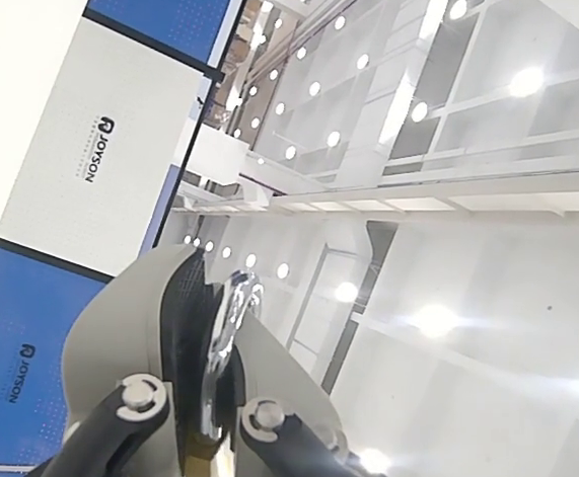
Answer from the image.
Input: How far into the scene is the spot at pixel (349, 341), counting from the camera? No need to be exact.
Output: 11.0 metres
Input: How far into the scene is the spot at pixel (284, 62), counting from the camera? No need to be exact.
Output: 14.7 metres
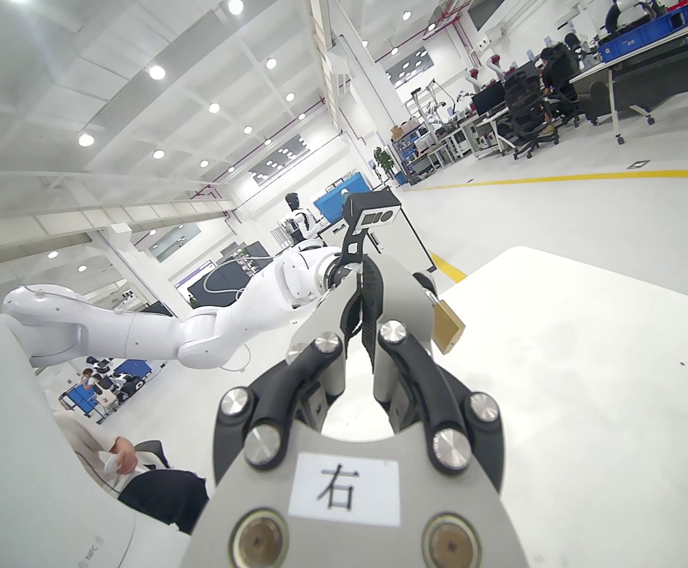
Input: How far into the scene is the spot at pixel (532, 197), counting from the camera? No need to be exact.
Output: 2.5 metres
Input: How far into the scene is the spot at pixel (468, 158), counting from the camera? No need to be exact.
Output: 5.9 metres
